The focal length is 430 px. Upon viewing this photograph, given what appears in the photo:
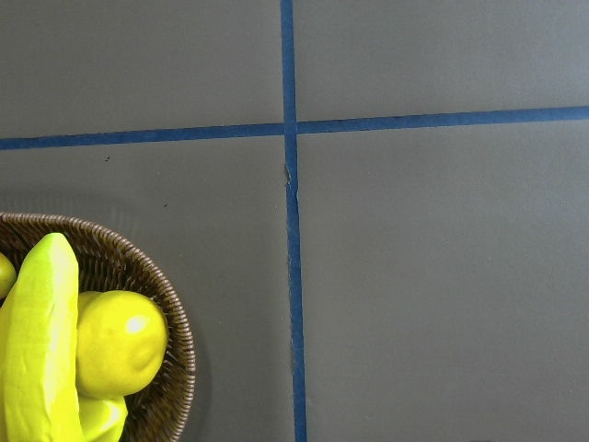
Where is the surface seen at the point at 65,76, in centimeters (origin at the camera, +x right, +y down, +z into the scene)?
(-19.9, -12.3, 36.7)

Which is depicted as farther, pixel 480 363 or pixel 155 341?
pixel 480 363

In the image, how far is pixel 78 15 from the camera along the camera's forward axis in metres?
0.365

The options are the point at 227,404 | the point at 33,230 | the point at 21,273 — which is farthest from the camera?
the point at 227,404

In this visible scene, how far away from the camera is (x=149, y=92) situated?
0.361m

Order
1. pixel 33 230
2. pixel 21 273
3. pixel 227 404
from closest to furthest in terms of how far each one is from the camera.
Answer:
pixel 21 273
pixel 33 230
pixel 227 404

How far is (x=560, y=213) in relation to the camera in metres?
0.336

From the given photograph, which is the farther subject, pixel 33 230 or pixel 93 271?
pixel 93 271

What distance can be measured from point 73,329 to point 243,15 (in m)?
0.274

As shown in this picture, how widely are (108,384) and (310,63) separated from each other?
286mm

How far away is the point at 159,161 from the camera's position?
36.2 centimetres

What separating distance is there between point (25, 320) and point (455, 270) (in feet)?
1.027

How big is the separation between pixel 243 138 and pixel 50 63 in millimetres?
183

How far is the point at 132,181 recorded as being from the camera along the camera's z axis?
1.196 feet

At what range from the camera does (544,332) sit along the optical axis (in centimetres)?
34.1

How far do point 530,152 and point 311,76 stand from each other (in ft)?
0.607

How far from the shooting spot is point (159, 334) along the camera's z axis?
0.317m

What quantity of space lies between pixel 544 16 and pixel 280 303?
0.312 meters

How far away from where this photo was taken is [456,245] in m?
0.344

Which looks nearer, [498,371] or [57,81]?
[498,371]

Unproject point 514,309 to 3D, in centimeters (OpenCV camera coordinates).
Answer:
(17.7, 7.3, 34.2)

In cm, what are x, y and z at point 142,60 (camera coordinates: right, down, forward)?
(-13.0, -13.5, 36.1)

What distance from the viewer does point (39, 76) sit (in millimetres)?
369
